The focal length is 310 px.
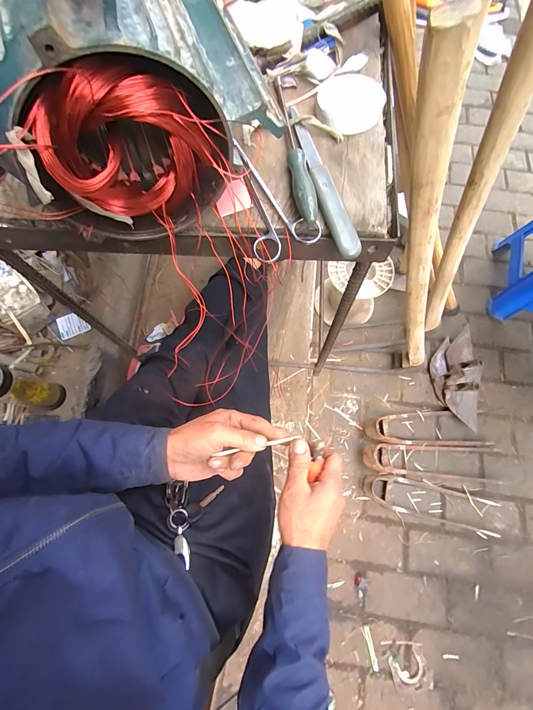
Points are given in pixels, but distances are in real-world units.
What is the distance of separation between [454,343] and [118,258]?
1155 millimetres

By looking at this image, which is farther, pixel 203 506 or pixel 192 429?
pixel 203 506

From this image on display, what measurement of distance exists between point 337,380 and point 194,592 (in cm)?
83.3

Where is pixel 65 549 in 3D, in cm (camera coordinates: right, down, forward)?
(-15.8, 15.2, 24.7)

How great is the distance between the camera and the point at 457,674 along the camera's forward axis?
2.878 ft

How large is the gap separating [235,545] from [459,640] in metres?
0.929

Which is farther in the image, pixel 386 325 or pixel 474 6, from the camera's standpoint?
pixel 386 325

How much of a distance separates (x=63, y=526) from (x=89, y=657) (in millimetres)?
95

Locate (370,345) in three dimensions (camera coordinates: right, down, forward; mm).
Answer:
(376, -33, 1143)

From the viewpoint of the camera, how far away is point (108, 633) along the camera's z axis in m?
0.219

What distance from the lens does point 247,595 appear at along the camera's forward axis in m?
0.416

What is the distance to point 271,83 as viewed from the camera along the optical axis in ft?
1.359

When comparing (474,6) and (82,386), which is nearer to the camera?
(474,6)

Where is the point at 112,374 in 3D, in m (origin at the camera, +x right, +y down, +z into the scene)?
(-0.416, 0.054, 0.849)

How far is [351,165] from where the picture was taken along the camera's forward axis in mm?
372

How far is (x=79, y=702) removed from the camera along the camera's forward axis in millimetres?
172

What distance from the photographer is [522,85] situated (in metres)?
0.336

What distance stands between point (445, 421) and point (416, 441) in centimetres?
13.4

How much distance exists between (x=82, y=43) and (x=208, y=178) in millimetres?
134

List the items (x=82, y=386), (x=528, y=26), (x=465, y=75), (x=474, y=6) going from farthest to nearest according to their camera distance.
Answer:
(x=82, y=386)
(x=528, y=26)
(x=465, y=75)
(x=474, y=6)

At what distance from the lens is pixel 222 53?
278mm

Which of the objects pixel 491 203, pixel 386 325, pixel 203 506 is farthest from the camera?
pixel 491 203

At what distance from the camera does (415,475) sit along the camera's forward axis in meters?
1.026
